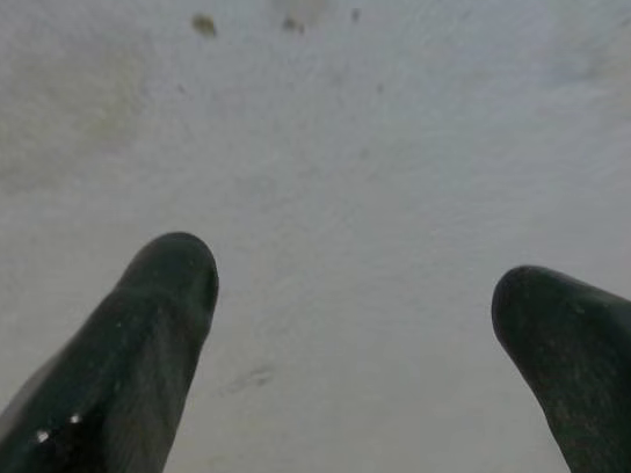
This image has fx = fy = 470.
Find the distance between the point at <437, 353> and the point at <123, 361>. Use inches. Tell me briefly.

The distance is about 10.4 in.

So how far away from us is the point at <86, 21> in this picture, in inches? Tell me briefly.

6.4 in.

please estimate depth for the point at <123, 361>
Use inches. Tell me briefly.

Estimated at 2.5 in.

Compute the depth difference, the point at <356, 237> minus the point at <142, 5>. Use inches. Tell me briefly.

2.8 in behind.

The point at <437, 353> is how far from the camera, in inches? Tell me briefly.

The depth is 11.7 in.

The point at <356, 237> is how far from the point at <142, 5>, in inches? Tell me briefly.

Roughly 5.3 in.

